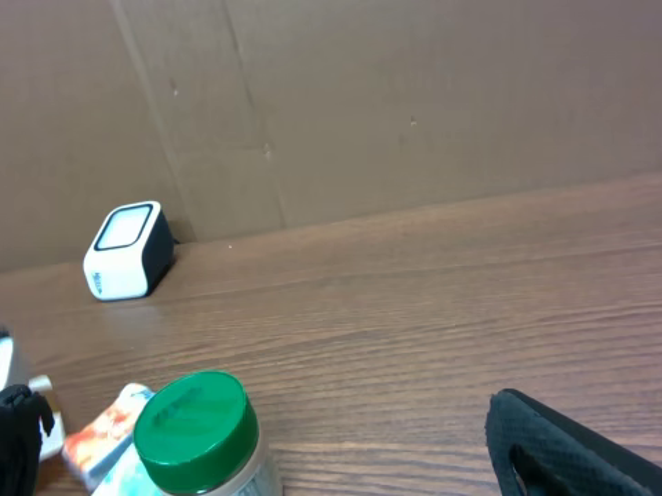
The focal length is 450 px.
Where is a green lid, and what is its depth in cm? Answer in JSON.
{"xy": [197, 431], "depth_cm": 23.4}
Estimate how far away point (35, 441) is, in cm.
9.4
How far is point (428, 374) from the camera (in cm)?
33.7
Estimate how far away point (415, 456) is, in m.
0.279
